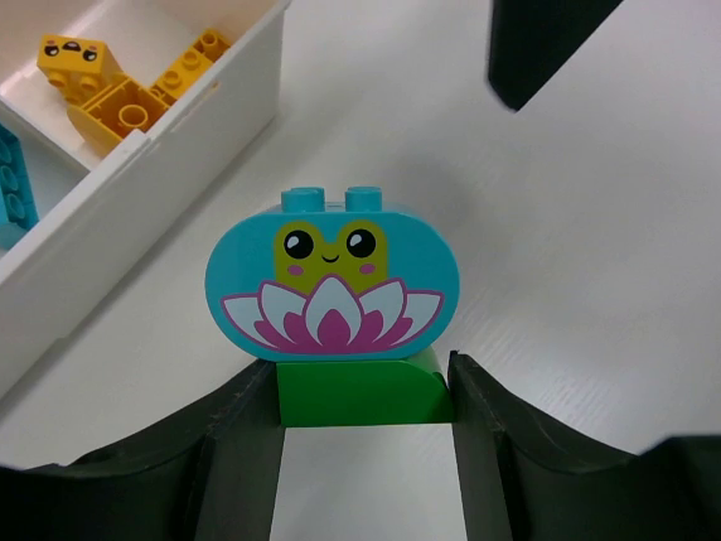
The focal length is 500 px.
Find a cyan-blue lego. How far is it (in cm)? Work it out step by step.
Position in the image: (318, 280)
Opposite edges: (205, 276), (457, 271)
Size in the image = √((457 − 205)² + (276 − 271)²) = 252 px
Real size ≈ 6.1 cm
Depth = focal length × real size / size in the image = 500 × 6.1 / 252 = 12.1 cm
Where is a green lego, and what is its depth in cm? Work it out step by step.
Position in the image: (391, 391)
Opposite edges: (280, 400), (445, 384)
Size in the image = √((445 − 280)² + (400 − 384)²) = 166 px
Real size ≈ 4.3 cm
Depth = focal length × real size / size in the image = 500 × 4.3 / 166 = 13.0 cm
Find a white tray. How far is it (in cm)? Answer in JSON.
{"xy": [105, 208], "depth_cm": 20.9}
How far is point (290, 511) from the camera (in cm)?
27.0
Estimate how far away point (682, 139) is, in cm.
34.6
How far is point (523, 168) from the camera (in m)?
0.324
